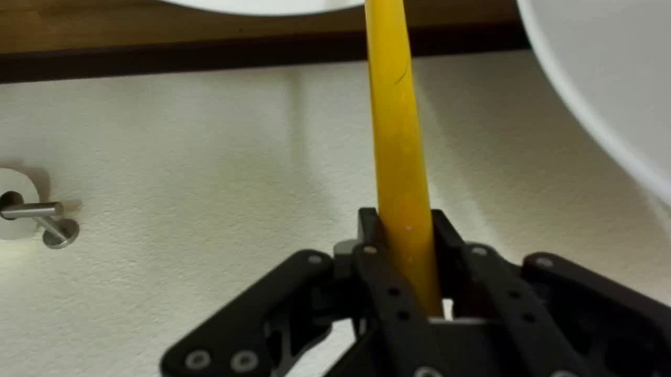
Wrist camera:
The spot at pixel (398, 130) to the spot at pixel (522, 318), how far (inches)?
=> 3.8 inches
Of the spot at pixel (356, 128) and the spot at pixel (398, 130), which one is farther from the camera?
=> the spot at pixel (356, 128)
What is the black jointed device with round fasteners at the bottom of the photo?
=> A robot gripper
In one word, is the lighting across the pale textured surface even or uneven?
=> Uneven
what is distance of the spot at pixel (522, 318) to the camera
In inches, please.
=> 3.5 inches
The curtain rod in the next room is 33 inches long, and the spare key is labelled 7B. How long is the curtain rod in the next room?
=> 33 inches
is the spot at pixel (578, 23) closer than 4.9 inches to the camera
Write 1 for yes and 0 for no.
=> 0
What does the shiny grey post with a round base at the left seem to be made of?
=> Metal, perhaps steel
